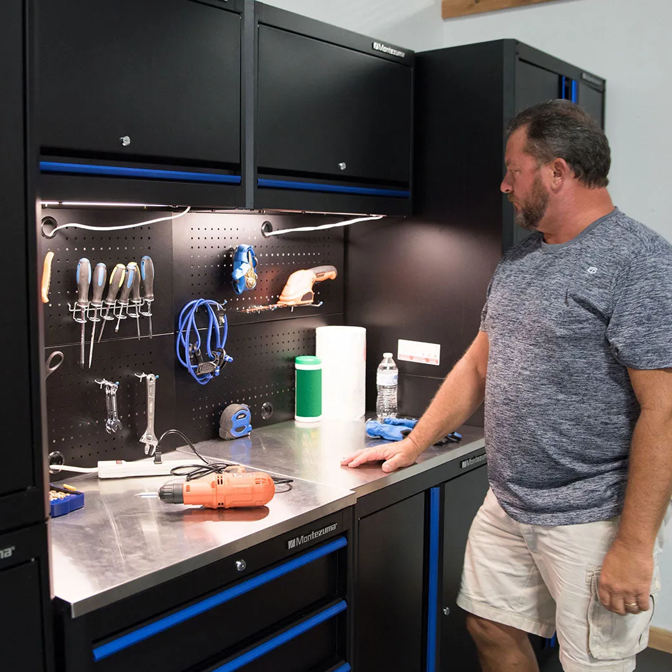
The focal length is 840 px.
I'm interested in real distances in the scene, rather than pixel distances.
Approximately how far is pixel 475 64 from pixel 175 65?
3.53 feet

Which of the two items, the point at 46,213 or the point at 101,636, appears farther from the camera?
the point at 46,213

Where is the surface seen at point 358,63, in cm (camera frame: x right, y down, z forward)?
(7, -81, 250)

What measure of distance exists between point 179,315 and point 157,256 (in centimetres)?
19

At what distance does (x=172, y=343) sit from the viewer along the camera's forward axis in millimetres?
2429

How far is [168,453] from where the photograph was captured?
2442mm

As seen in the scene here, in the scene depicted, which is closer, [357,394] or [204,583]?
[204,583]

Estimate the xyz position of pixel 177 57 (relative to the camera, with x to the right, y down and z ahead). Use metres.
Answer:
(-0.37, -0.65, 1.96)

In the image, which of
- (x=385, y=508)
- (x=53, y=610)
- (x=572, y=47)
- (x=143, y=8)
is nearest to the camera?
(x=53, y=610)

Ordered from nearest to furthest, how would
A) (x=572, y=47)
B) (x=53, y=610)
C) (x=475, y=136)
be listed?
(x=53, y=610) → (x=475, y=136) → (x=572, y=47)

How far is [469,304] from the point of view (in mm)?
2738

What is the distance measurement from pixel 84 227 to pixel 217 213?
1.59 feet

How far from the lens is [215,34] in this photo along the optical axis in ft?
6.69

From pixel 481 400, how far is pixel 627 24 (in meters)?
1.66

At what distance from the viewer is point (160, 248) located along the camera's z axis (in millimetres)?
2355

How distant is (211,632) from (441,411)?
956 mm

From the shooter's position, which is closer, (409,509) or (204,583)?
(204,583)

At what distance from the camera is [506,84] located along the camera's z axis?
2574 millimetres

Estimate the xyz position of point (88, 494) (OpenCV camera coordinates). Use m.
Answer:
(-0.61, 0.39, 2.06)

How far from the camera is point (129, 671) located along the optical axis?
1573 millimetres

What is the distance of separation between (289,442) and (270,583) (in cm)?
75

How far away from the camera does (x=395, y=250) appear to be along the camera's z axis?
2.91m

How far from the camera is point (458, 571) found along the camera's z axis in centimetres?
258
